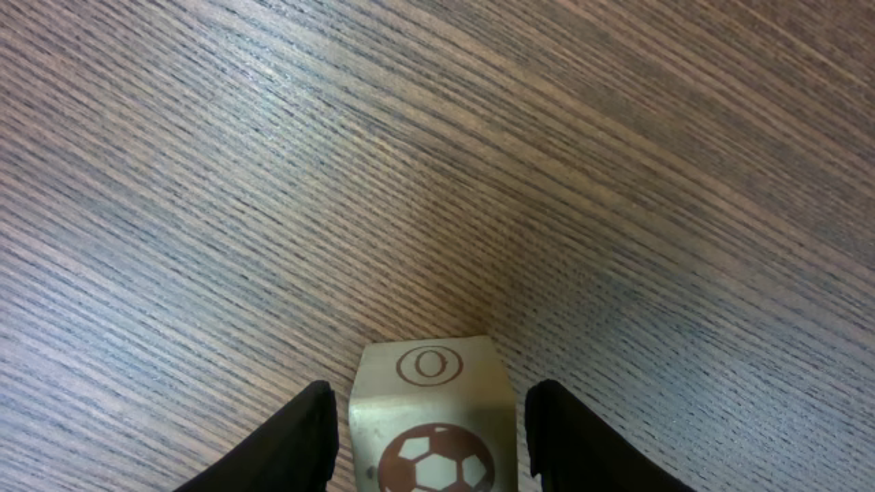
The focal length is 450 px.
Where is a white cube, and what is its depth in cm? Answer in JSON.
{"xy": [432, 402], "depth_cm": 7.9}
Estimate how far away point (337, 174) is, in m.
0.101
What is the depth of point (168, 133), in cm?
9.8
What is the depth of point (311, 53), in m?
0.096
